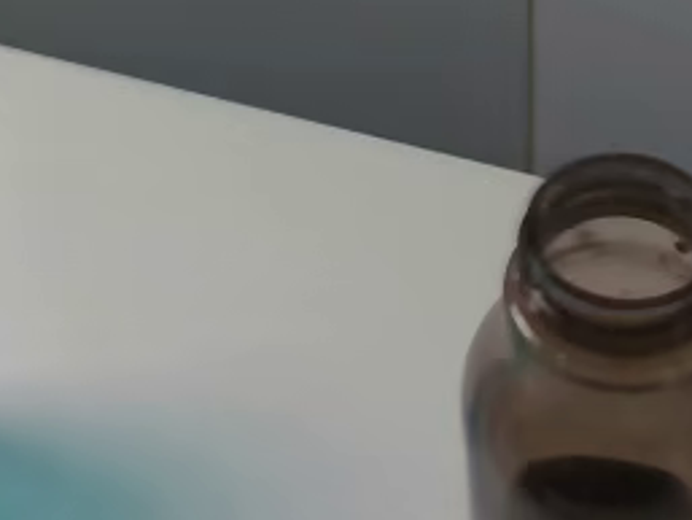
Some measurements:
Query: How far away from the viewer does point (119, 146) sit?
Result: 25.4in
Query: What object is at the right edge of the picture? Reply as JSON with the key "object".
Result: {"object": "brown glass bottle or jar"}
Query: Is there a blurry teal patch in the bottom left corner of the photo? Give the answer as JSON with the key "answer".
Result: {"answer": "yes"}
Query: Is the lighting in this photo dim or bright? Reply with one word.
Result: Dim
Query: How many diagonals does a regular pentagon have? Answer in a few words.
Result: Five diagonals
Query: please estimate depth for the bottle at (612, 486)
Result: 13.8in
